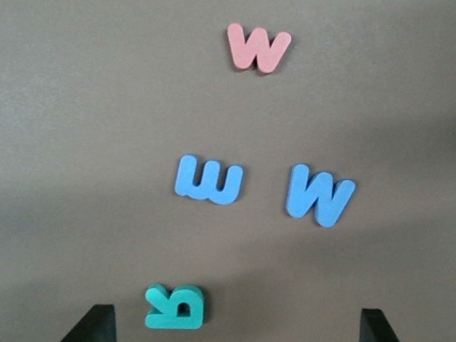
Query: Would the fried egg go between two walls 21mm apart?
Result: I can't answer that: there isn't a fried egg in the photo.
